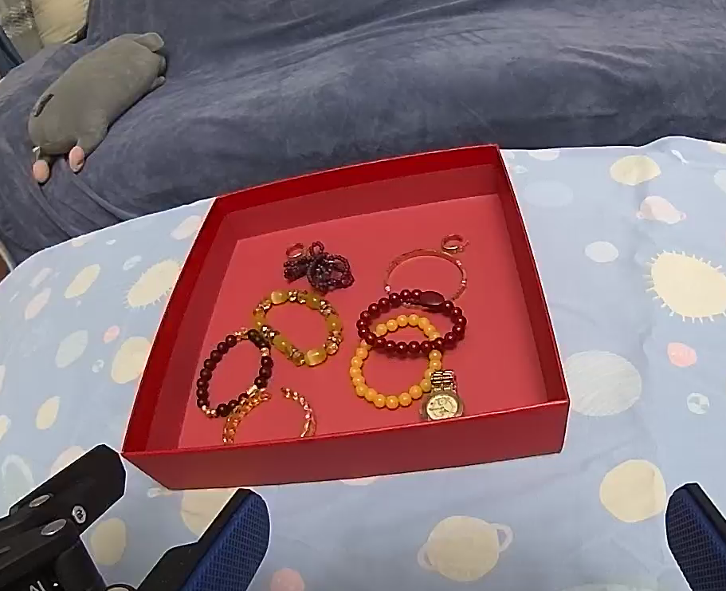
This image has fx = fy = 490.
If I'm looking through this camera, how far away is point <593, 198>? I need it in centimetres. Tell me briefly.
Seen from the camera, point <593, 198> lies at a depth of 37.0cm.
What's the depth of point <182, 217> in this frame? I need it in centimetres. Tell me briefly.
In this image, the depth of point <182, 217> is roughly 52.6cm.
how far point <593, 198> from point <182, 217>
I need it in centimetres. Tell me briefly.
The distance from point <593, 198> to point <182, 217> is 41.8cm.
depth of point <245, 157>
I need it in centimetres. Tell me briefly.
The distance from the camera to point <245, 157> is 90.4cm.
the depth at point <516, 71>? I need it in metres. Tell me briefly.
The estimated depth of point <516, 71> from the camera is 0.765m.
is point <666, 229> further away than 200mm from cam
Yes.
